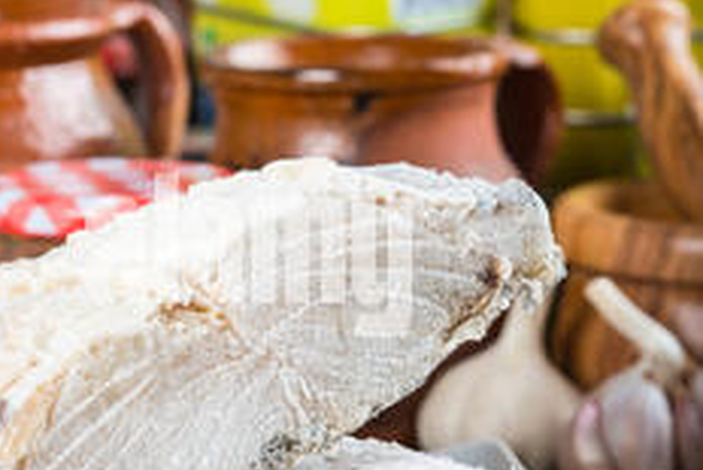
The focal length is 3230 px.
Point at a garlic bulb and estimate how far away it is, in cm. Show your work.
Pixel: (504, 395)
Opposite edges: (422, 447), (553, 368)
Size in the image = √((553 - 422)² + (447 - 368)²) = 153 px
Actual size ≈ 4.5 cm
Depth = focal length × actual size / size in the image = 3230 × 4.5 / 153 = 95.0 cm
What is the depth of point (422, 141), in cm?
96.7
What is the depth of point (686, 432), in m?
0.929
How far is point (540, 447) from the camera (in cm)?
95.5
